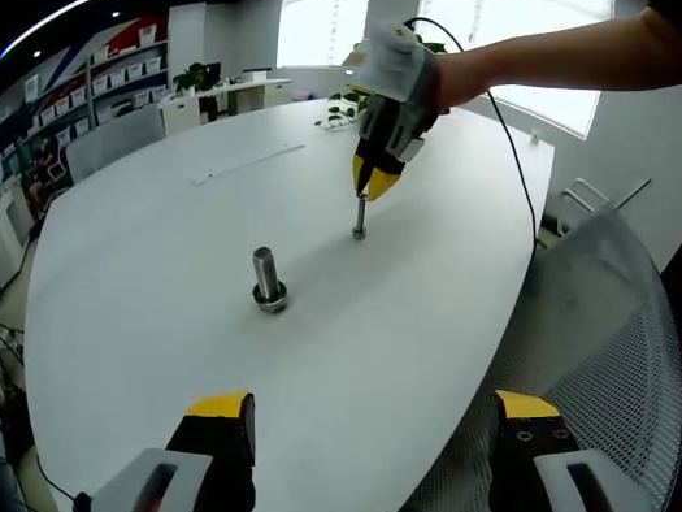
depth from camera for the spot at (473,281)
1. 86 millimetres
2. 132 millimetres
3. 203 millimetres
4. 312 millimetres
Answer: 4
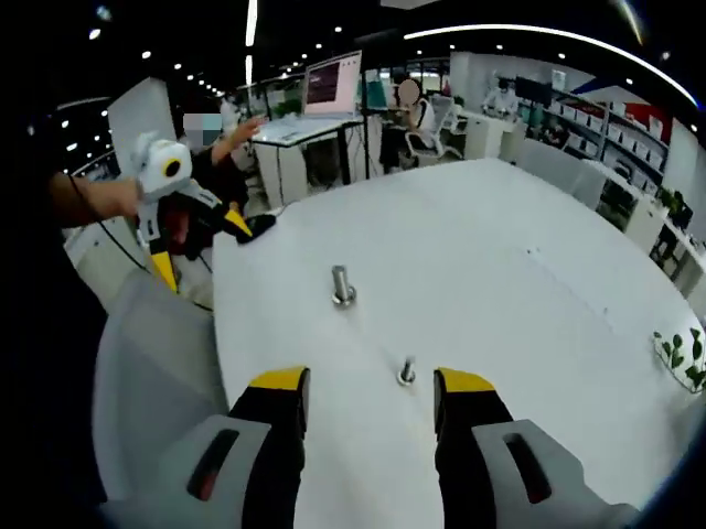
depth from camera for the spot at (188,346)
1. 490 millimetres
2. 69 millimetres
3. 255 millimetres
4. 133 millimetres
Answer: 3
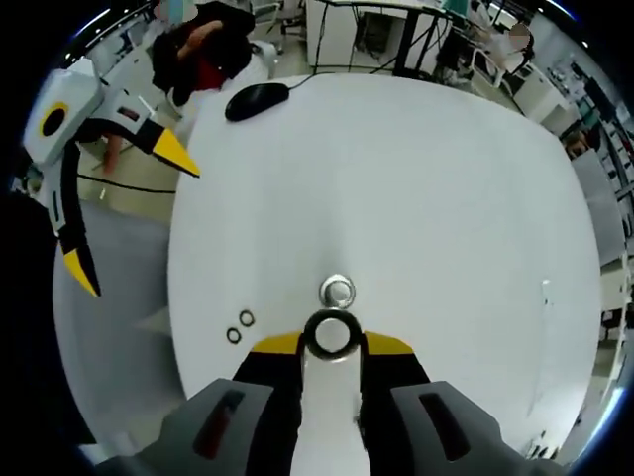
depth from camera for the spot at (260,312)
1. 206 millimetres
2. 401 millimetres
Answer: 1
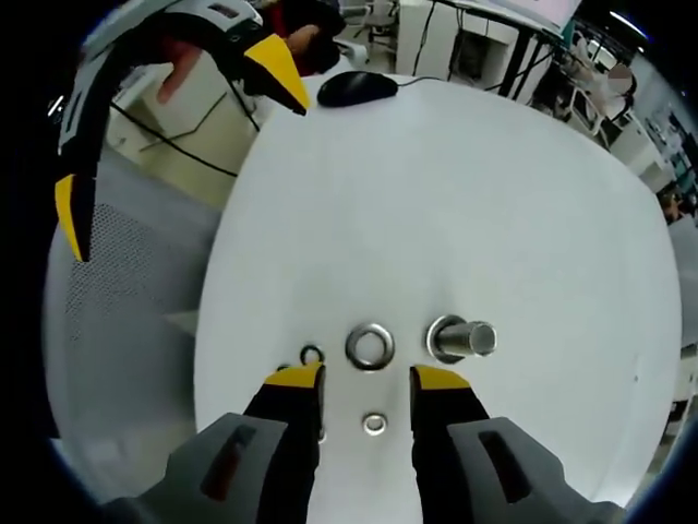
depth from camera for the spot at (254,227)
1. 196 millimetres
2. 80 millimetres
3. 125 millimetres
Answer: 1
